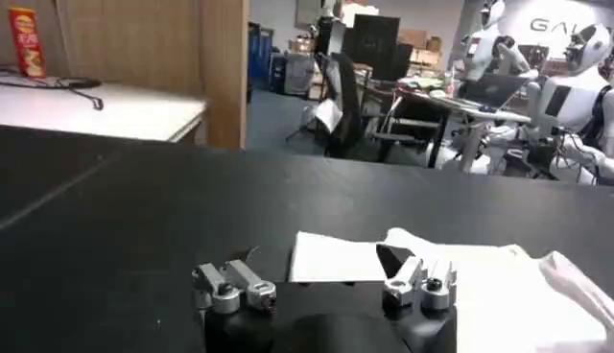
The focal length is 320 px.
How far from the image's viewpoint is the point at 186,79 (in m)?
1.388

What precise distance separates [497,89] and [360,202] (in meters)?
1.830

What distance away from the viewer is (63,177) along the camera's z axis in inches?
18.00

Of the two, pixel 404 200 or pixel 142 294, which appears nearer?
pixel 142 294

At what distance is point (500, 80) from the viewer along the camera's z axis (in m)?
1.898

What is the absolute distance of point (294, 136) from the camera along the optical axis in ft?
12.390

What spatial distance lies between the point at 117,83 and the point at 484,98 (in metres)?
1.955

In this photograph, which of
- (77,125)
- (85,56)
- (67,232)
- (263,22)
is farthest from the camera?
(263,22)

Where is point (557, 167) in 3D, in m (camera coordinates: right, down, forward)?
(1.513, -0.056, 1.878)

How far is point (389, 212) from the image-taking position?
0.470 metres

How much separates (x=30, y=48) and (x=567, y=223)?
156.4 centimetres

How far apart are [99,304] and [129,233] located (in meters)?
0.106

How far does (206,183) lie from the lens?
49.3 centimetres

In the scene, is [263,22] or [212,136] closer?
[212,136]

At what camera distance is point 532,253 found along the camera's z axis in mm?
409

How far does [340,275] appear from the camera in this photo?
0.311 metres

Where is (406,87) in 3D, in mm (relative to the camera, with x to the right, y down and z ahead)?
(737, -646, 2292)

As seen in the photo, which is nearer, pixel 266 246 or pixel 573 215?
pixel 266 246

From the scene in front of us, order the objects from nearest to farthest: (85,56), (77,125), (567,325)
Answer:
(567,325) < (77,125) < (85,56)

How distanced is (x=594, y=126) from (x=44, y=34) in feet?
8.600

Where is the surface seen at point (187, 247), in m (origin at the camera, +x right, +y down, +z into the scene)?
(-0.128, 0.078, 0.345)

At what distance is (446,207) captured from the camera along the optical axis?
19.98 inches

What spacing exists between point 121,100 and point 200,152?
0.557 metres
